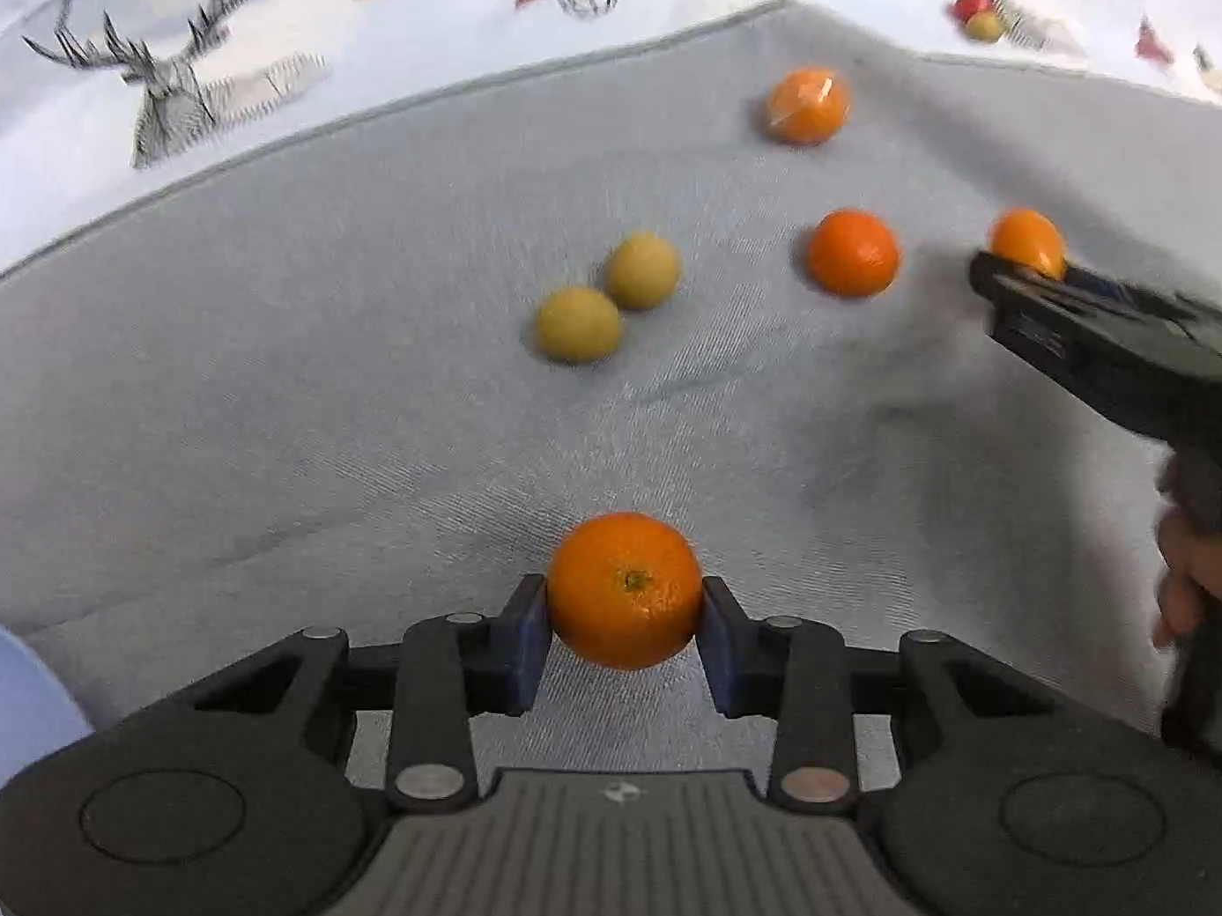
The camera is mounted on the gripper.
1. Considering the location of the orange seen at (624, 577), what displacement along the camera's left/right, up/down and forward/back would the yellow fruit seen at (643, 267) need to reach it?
0.006m left; 0.086m down; 0.094m back
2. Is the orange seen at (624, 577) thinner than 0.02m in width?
nope
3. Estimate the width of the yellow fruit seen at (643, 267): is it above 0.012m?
yep
